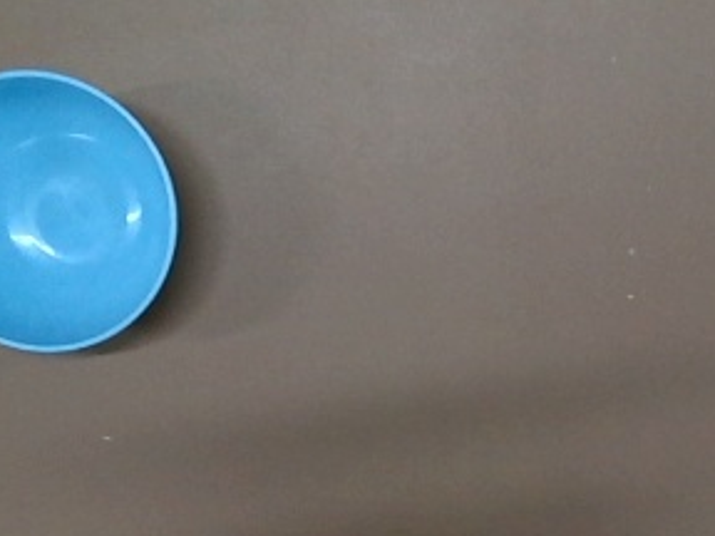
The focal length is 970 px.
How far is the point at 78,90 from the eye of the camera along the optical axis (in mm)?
492

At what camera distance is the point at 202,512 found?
1.785 ft

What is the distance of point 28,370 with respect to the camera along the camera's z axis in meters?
0.545

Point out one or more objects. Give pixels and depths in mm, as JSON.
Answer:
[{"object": "round blue bowl", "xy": [38, 209], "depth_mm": 531}]

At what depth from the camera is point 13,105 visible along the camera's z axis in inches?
19.97

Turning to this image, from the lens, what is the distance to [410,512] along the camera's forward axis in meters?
0.536

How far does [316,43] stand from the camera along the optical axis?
0.526 m

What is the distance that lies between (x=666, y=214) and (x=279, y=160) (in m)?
0.210

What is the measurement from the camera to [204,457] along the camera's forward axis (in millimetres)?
542

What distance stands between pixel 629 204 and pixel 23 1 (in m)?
0.334

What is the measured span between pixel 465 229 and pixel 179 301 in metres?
0.160

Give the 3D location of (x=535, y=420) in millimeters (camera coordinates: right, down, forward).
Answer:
(100, 86, 529)

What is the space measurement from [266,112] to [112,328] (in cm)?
13.9

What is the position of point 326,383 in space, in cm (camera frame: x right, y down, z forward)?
(-1.7, 6.5, 53.5)

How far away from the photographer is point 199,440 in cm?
54.2
